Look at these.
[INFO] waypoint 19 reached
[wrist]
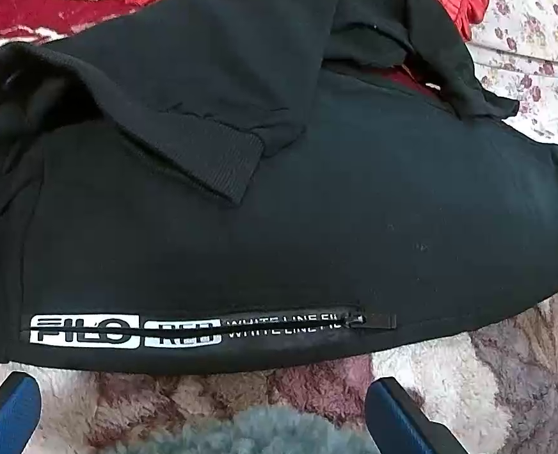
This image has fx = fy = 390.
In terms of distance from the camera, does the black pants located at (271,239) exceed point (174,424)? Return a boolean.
true
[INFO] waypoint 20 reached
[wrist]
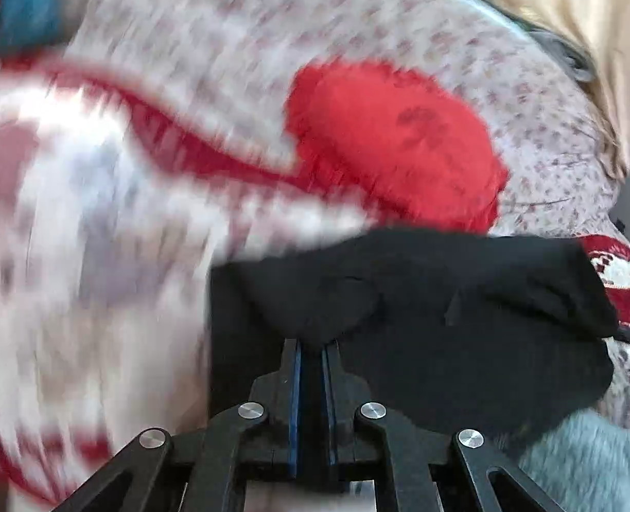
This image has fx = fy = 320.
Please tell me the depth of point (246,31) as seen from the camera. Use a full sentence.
From the viewpoint of this photo, point (246,31) is 20.3 inches away.
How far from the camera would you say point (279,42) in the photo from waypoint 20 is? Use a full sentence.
The camera sees point (279,42) in the photo from waypoint 20 at a depth of 21.1 inches.
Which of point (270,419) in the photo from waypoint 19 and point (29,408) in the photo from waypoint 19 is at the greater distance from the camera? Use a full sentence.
Between point (270,419) in the photo from waypoint 19 and point (29,408) in the photo from waypoint 19, the one lying at greater depth is point (270,419) in the photo from waypoint 19.
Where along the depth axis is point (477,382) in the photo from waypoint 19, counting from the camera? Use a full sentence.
The estimated depth of point (477,382) in the photo from waypoint 19 from the camera is 6.8 inches.
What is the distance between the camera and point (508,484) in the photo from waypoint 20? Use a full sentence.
Point (508,484) in the photo from waypoint 20 lies at roughly 1.8 inches from the camera.
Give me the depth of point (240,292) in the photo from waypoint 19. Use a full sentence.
From the lens, point (240,292) in the photo from waypoint 19 is about 6.3 inches away.
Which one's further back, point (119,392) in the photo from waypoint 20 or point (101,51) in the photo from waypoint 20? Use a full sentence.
In terms of distance to the camera, between point (119,392) in the photo from waypoint 20 and point (101,51) in the photo from waypoint 20 the larger belongs to point (101,51) in the photo from waypoint 20.
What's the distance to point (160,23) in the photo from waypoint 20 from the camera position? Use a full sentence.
From the lens, point (160,23) in the photo from waypoint 20 is about 17.9 inches away.
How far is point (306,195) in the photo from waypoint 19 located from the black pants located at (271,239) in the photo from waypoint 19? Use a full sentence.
From point (306,195) in the photo from waypoint 19 to the black pants located at (271,239) in the photo from waypoint 19 it is 1.3 inches.
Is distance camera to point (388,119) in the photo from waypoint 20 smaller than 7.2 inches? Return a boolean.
false
